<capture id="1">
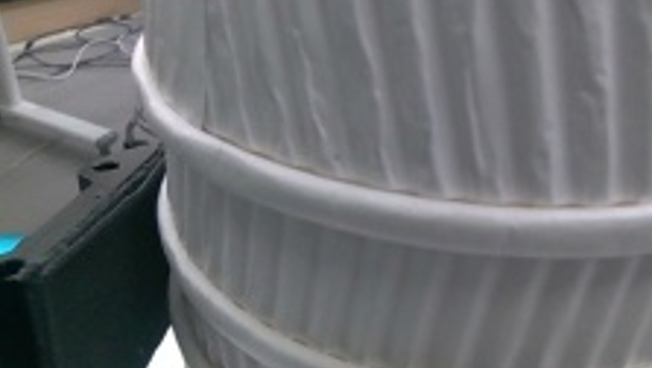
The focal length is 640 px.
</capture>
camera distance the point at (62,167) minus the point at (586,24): 162.3 centimeters
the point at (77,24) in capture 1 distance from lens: 255.9 centimeters
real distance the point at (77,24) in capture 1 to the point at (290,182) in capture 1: 276.5 centimeters
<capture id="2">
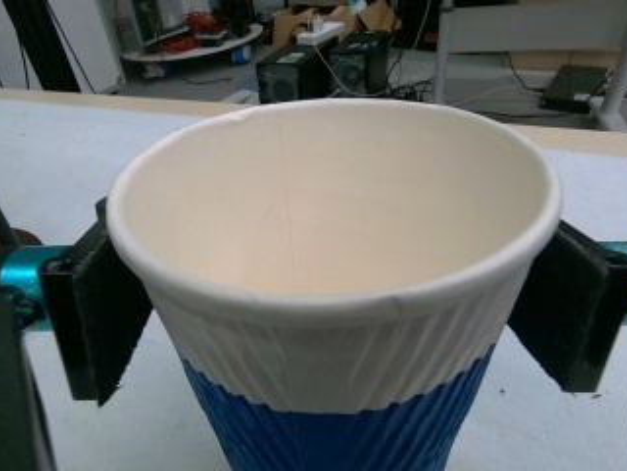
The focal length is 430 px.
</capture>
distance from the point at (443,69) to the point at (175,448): 168.3 centimeters
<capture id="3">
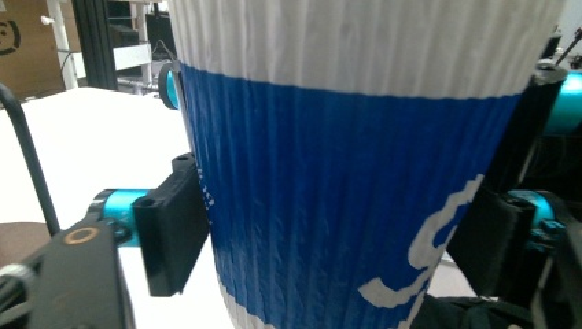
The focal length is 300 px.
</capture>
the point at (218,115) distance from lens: 6.3 centimeters
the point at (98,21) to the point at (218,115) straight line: 128.3 centimeters
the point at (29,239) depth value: 21.5 centimeters
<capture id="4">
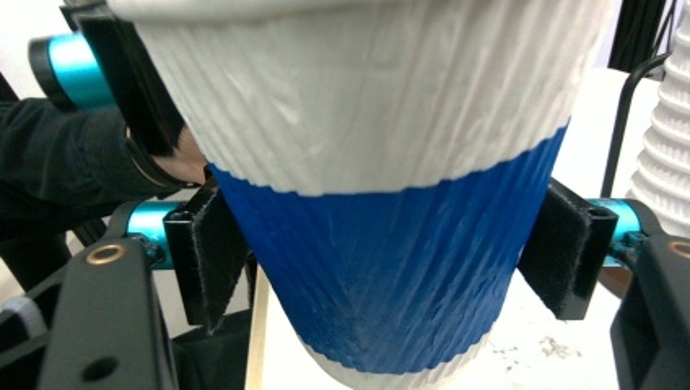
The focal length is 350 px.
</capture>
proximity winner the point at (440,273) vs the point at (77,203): the point at (440,273)
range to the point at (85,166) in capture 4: 27.0 centimeters
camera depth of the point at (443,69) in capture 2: 158.4 centimeters
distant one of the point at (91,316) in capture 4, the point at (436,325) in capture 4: the point at (436,325) in capture 4
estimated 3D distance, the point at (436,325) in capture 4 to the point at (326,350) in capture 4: 2.9 centimeters
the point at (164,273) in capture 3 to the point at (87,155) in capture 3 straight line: 34.7 centimeters
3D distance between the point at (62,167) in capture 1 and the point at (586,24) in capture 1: 175.8 centimeters
